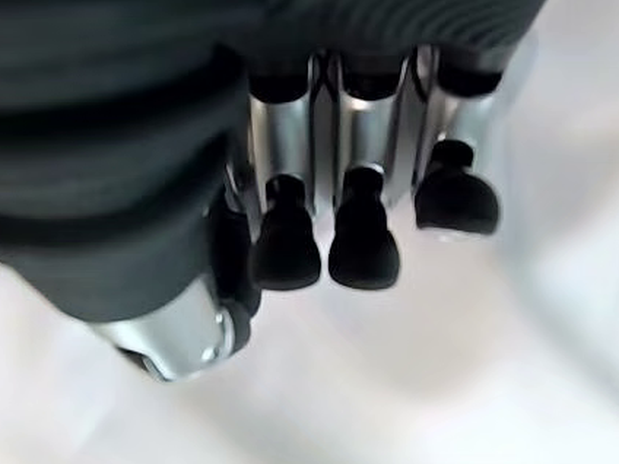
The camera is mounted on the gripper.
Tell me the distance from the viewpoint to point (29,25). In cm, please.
4.6 cm
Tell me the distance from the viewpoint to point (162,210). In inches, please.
2.7 in
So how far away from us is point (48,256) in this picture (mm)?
67 mm
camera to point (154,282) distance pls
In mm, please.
78 mm
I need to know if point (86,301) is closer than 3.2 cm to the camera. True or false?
False
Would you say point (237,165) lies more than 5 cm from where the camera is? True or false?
True
